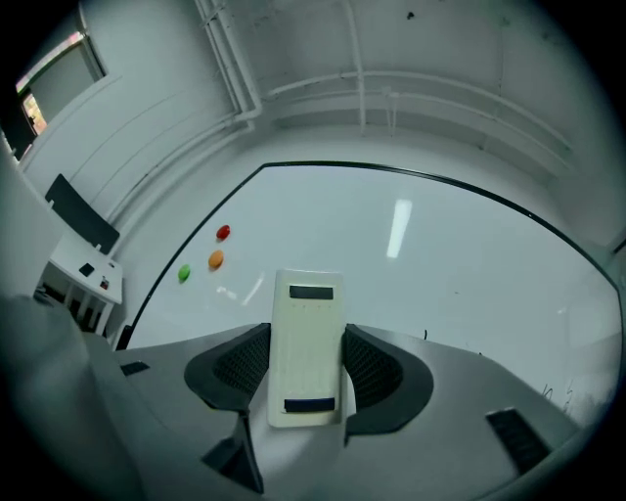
Distance of point (257, 209) from the lens, in inches?
Answer:
It's roughly 10.4 inches from the lens.
Estimate, in the real 3D scene, the distance from the eraser at (305, 347) to point (372, 134). Answer in inches.
Answer:
Best guess: 68.5 inches.
If I'm looking through this camera, how far away is the eraser at (305, 347), in inches?
Answer:
Depth: 3.3 inches.
Check: point (325, 368) nearer than 1 inch to camera? Write 1 for yes and 0 for no.
Answer:
0
Find how much deeper point (439, 241) is than point (421, 304) in this image. Answer in inches.
Answer:
Point (439, 241) is farther by 1.1 inches.
